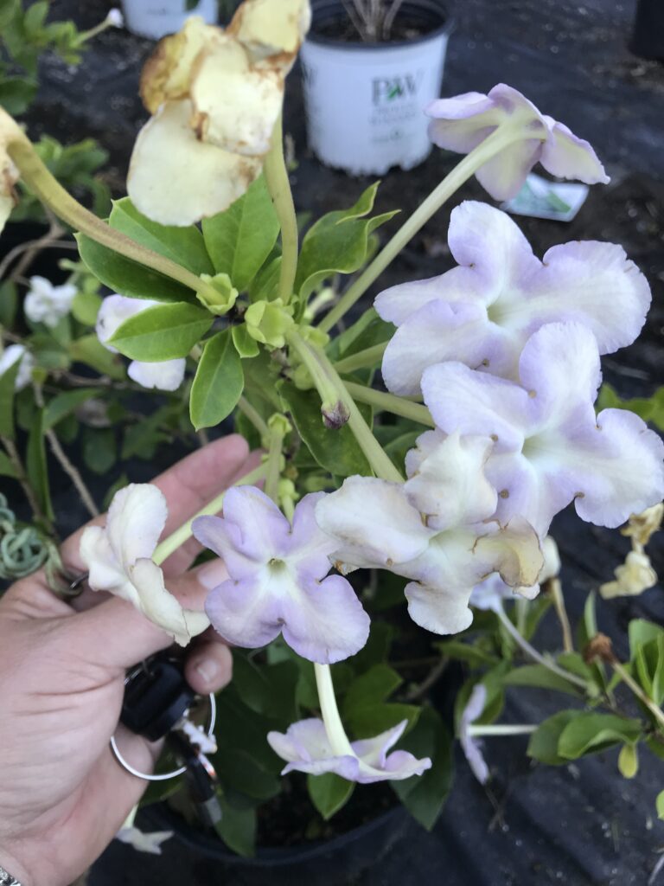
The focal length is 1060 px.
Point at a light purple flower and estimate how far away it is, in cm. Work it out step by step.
Location: (506, 298)
Edge pixels: (383, 317), (638, 272)
Size in the image = √((638 - 383)² + (317 - 272)²) = 259 px
Physical size ≈ 5.5 cm
Depth = focal length · physical size / size in the image = 1060 · 5.5 / 259 = 22.5 cm
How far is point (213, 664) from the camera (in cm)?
35.2
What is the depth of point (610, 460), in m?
0.223
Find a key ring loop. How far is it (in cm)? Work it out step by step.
Location: (175, 771)
Edge pixels: (127, 772), (216, 720)
Size in the image = √((216 - 127)² + (772 - 720)²) = 103 px
Physical size ≈ 3.5 cm
Depth = focal length · physical size / size in the image = 1060 · 3.5 / 103 = 36.0 cm
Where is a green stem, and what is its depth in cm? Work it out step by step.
Location: (427, 212)
Edge pixels: (319, 327), (519, 118)
Size in the image = √((519 - 319)² + (327 - 118)²) = 289 px
Physical size ≈ 7.0 cm
Depth = focal length · physical size / size in the image = 1060 · 7.0 / 289 = 25.7 cm
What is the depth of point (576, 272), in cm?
22.7
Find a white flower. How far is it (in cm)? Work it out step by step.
Location: (136, 562)
Edge pixels: (114, 495), (180, 644)
Size in the image = √((180 - 114)² + (644 - 495)²) = 163 px
Physical size ≈ 3.6 cm
Depth = focal length · physical size / size in the image = 1060 · 3.6 / 163 = 23.4 cm
